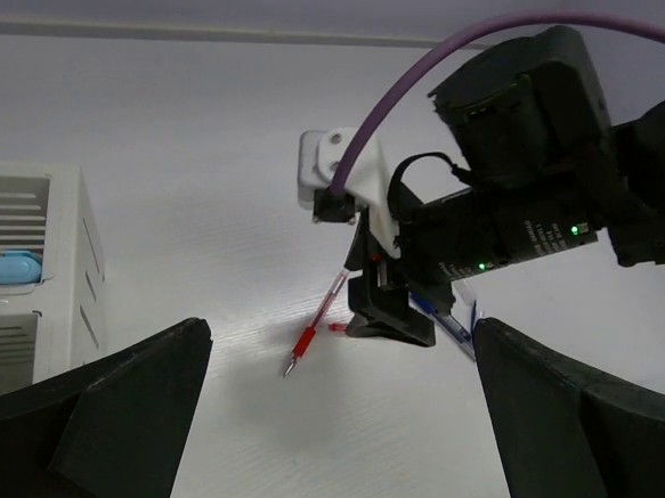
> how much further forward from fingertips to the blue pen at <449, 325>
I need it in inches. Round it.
7 in
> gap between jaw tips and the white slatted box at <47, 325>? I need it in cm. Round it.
18 cm
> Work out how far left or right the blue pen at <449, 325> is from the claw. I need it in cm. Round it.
Right 11 cm
